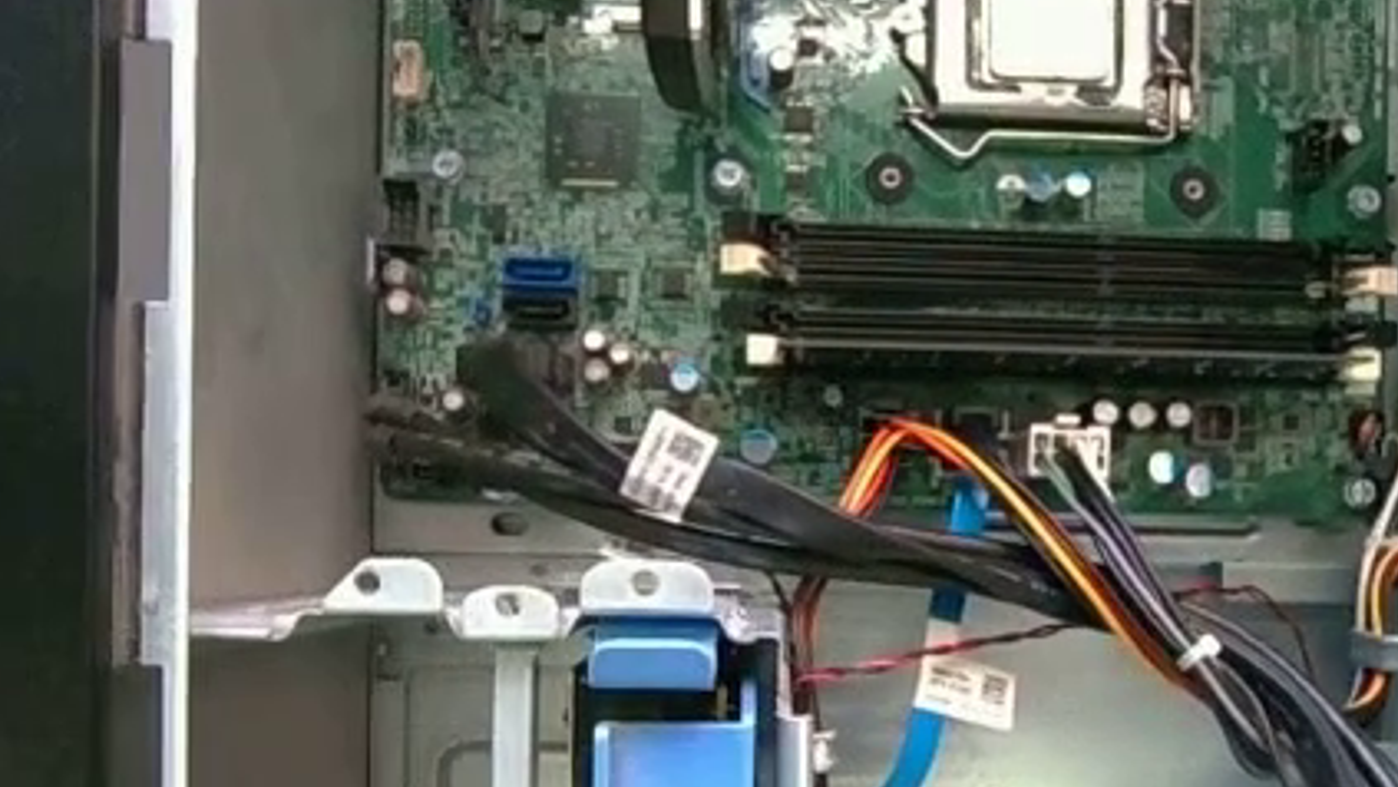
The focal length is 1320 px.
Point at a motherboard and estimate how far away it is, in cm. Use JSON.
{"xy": [847, 87], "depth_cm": 31.5}
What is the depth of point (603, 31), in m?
0.31
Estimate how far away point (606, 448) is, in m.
0.25
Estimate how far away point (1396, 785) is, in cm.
25.0
